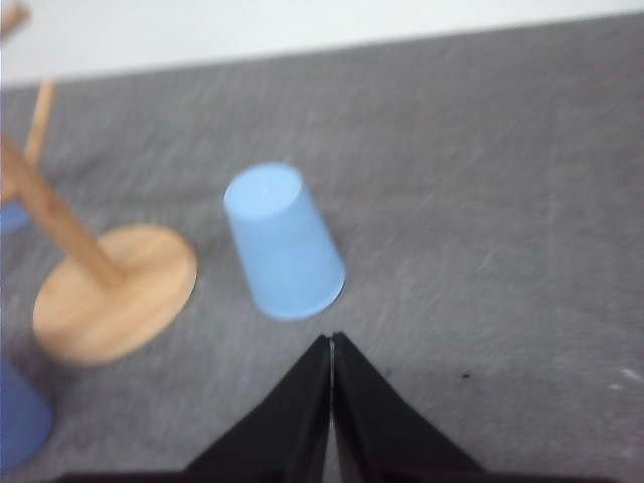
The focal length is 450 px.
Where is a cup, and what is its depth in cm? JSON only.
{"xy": [292, 262], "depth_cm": 33.3}
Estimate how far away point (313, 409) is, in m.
0.085
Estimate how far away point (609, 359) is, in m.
0.306
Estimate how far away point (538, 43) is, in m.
0.595
